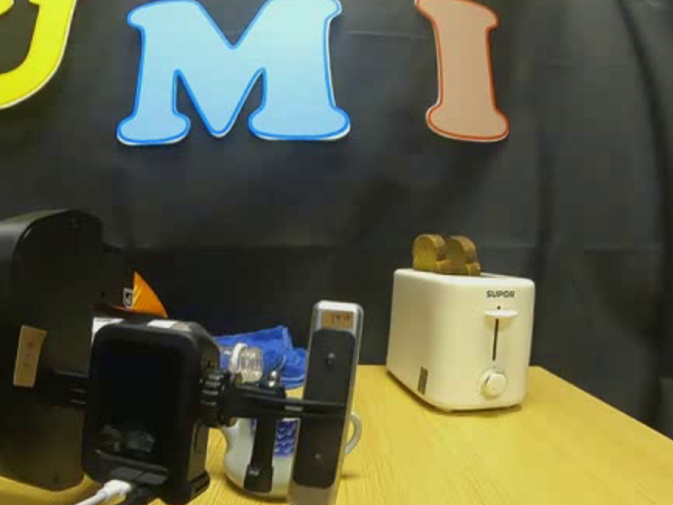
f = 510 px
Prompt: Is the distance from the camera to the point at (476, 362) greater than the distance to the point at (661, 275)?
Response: No

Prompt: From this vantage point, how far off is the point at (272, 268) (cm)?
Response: 72.9 cm

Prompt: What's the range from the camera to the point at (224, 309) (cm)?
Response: 72.7 cm

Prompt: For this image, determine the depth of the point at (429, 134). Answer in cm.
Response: 75.8 cm

